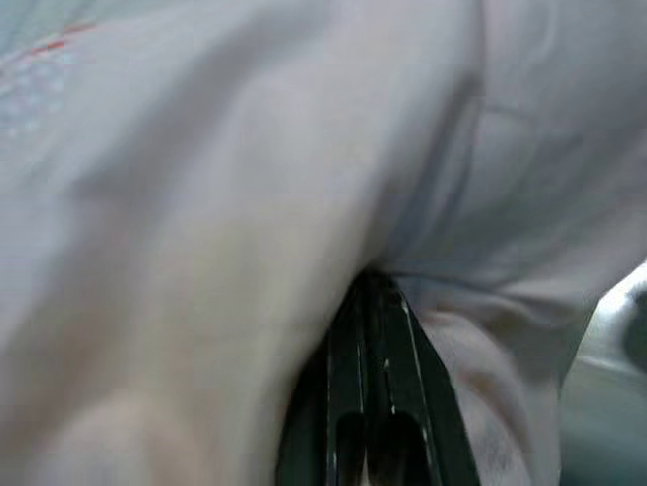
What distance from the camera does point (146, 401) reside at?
0.076m

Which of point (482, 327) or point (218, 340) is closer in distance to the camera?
point (218, 340)

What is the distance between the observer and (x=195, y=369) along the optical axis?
73mm

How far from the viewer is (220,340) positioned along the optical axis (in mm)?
72

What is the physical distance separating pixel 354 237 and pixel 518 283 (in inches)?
2.25

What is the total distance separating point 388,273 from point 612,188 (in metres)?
0.064

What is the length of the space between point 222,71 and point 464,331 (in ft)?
0.286

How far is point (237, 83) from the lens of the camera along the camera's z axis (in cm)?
9.5

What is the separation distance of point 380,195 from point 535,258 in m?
0.056

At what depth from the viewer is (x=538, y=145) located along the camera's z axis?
97 mm

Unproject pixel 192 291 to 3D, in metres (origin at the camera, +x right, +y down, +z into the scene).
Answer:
(-0.025, 0.009, 0.078)

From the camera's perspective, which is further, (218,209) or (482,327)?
(482,327)

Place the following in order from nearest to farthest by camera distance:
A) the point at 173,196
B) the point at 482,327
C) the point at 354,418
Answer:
the point at 354,418 → the point at 173,196 → the point at 482,327

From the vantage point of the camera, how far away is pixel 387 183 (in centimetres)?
7.8

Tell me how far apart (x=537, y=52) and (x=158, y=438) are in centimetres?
11.3

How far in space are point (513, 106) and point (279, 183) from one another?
0.191 ft

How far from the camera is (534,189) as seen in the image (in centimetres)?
10.1

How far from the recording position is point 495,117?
9.4 centimetres

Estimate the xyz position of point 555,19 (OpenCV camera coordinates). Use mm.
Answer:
(54, -52, 96)

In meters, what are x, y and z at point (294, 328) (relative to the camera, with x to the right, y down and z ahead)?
(-0.005, 0.014, 0.069)

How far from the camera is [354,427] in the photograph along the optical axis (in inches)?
2.56

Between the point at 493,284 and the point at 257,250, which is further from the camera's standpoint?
the point at 493,284

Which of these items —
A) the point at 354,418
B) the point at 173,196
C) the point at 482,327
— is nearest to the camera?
the point at 354,418
